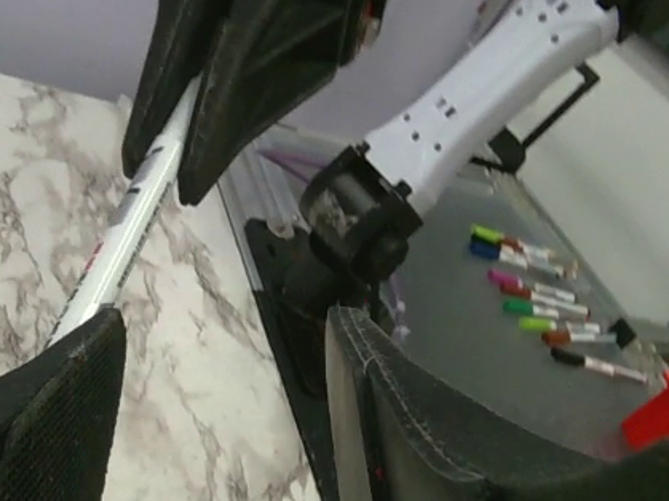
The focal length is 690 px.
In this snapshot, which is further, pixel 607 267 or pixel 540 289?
pixel 607 267

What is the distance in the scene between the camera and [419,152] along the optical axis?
516 mm

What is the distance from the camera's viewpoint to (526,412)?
67.4cm

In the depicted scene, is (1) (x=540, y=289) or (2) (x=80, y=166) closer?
(2) (x=80, y=166)

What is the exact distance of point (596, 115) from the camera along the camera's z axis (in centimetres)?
266.0

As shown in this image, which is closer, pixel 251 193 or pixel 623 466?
pixel 623 466

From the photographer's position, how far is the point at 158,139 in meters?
0.178

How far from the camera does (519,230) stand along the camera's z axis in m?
0.988

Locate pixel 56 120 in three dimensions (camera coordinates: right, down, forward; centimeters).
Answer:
(-26.1, -12.2, 62.1)

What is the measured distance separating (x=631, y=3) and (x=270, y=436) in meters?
0.388

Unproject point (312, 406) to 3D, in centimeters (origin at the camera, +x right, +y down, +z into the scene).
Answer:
(-1.8, 11.8, 52.9)

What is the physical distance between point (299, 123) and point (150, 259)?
371 millimetres

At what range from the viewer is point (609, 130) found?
8.593 ft

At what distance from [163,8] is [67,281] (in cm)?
35.4

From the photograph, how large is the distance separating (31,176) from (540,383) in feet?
1.729

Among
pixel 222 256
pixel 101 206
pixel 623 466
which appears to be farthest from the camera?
pixel 222 256

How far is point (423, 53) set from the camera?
86.5 cm

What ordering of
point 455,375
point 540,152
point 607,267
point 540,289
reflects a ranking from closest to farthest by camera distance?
1. point 455,375
2. point 540,289
3. point 607,267
4. point 540,152

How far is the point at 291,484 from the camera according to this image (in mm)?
467

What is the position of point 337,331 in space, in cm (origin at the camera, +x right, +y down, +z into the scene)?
(0.0, 1.5, 13.3)

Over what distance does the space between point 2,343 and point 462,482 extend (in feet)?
1.398

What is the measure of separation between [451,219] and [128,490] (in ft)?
1.964

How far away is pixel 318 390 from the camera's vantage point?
539 mm
